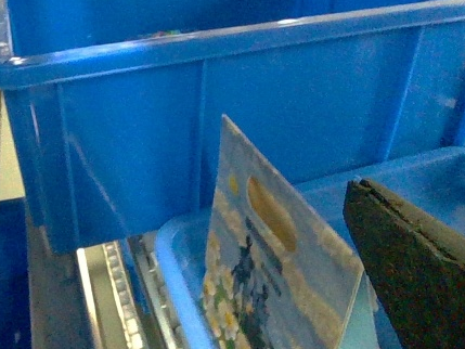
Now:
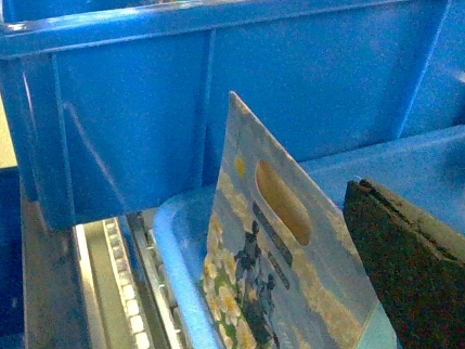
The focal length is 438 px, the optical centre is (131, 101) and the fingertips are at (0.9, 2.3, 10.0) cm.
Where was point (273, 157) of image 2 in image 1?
[262, 172]
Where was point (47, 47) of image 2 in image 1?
[52, 78]
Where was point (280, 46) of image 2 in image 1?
[269, 74]
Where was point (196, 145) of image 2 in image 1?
[193, 171]
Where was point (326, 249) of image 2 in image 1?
[310, 254]
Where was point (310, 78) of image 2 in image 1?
[299, 104]
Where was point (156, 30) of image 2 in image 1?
[153, 61]
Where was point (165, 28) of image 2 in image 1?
[161, 59]
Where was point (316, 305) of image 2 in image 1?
[304, 308]
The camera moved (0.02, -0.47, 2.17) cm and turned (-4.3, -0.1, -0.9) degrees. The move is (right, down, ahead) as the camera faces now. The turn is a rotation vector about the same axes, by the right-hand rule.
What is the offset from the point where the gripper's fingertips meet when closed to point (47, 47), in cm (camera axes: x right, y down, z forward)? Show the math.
In image 1: (52, 78)
Lens distortion: small
Without the rotation = (52, 78) rotated by (4.3, 0.1, 0.9) degrees = (53, 44)
Parallax in x = 53 - 47 = 6 px, too small to triangulate
Estimated depth ≈ 24.7 cm
Right of the camera = (x - centre x) × depth / focal length = (47 - 131) × 24.7 / 438 = -4.7 cm
Down from the camera = (y - centre y) × depth / focal length = (47 - 101) × 24.7 / 438 = -3.0 cm
From the fingertips = (right, down, depth) - fingertips = (-4.7, -3.0, 24.7) - (0.9, 2.3, 10.0) = (-5.6, -5.3, 14.7) cm
Would the fingertips close on that exact spot? no
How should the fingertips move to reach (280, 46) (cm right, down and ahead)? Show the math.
In image 1: (269, 74)
Lens distortion: small
Without the rotation = (269, 74) rotated by (4.3, 0.1, 0.9) degrees = (272, 43)
Parallax in x = 272 - 280 = -8 px, too small to triangulate
Estimated depth ≈ 30.2 cm
Right of the camera = (x - centre x) × depth / focal length = (280 - 131) × 30.2 / 438 = 10.3 cm
Down from the camera = (y - centre y) × depth / focal length = (46 - 101) × 30.2 / 438 = -3.8 cm
From the fingertips = (right, down, depth) - fingertips = (10.3, -3.8, 30.2) - (0.9, 2.3, 10.0) = (9.4, -6.1, 20.2) cm
Would the fingertips close on that exact spot? no
